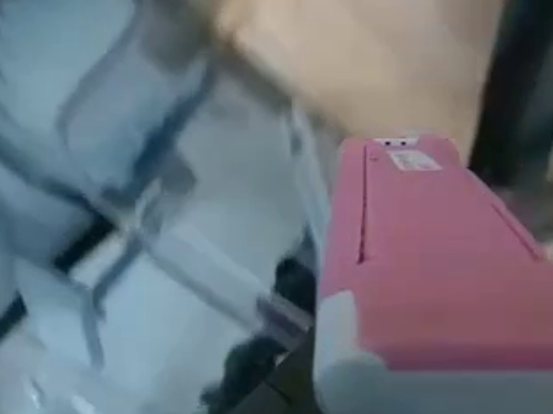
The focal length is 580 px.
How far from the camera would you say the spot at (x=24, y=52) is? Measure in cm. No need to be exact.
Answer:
Estimated at 69 centimeters.
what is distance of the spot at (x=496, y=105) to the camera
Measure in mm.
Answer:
It's about 198 millimeters away.
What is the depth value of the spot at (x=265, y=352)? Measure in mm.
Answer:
473 millimeters or so.
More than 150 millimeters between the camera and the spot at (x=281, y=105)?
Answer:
Yes
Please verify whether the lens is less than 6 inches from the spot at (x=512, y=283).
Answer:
Yes
